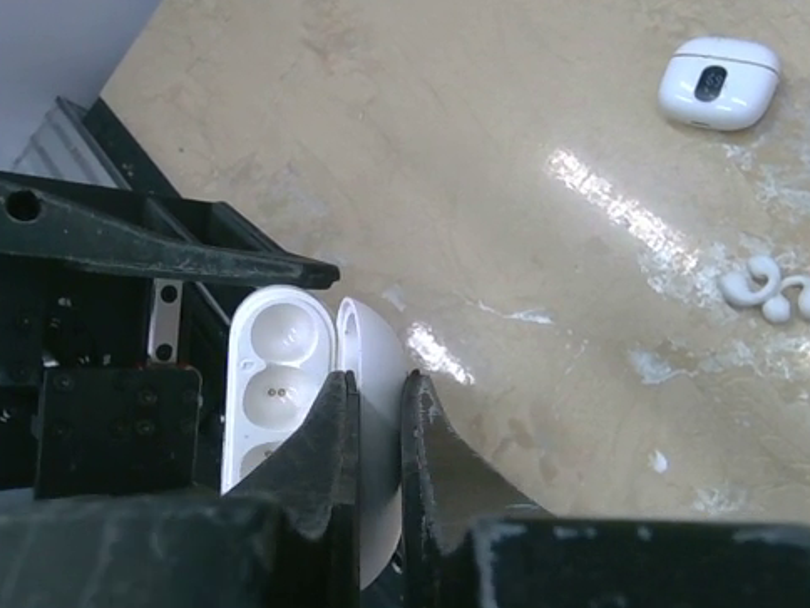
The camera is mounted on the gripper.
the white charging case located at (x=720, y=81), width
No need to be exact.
52 mm

